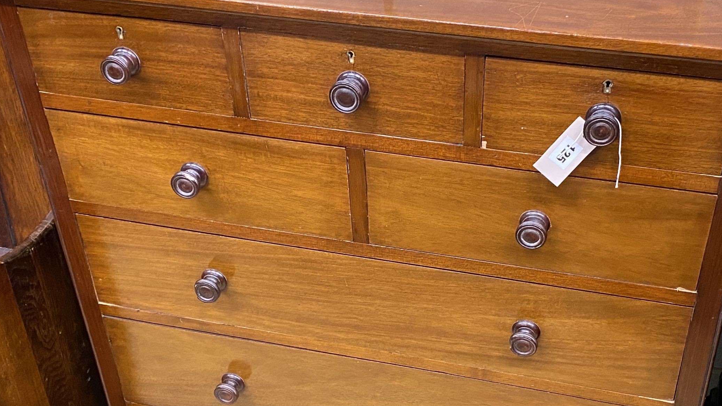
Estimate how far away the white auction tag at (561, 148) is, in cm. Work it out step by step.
Edge pixels: (584, 119), (536, 169)
Real size ≈ 7.5 cm
Size in pixels = √((584 - 536)² + (169 - 119)²) = 69 px
Focal length ≈ 930 px
Distance from the camera = focal length × real size / size in pixels = 930 × 7.5 / 69 = 101.1 cm
